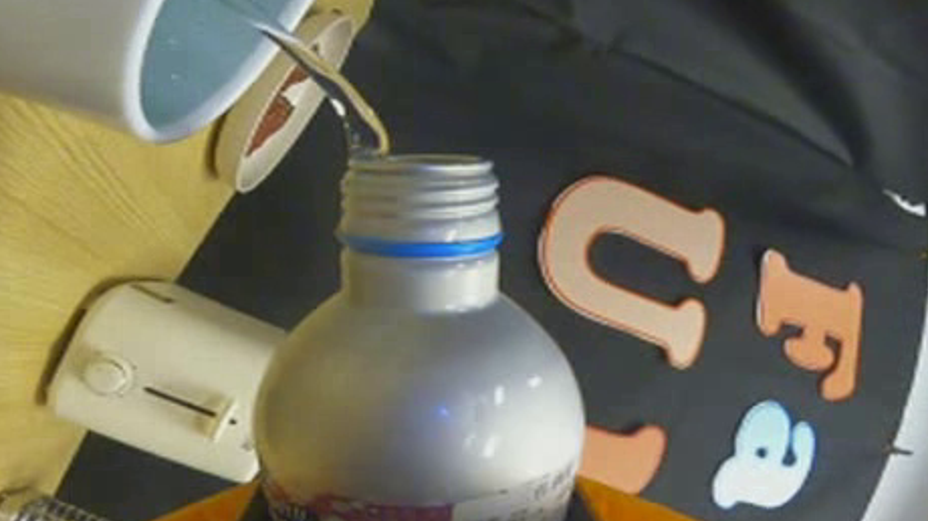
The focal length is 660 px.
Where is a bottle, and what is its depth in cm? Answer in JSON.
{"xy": [422, 423], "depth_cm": 10.1}
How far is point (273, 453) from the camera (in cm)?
11.2
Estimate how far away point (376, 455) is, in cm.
10.0
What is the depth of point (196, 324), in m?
0.44
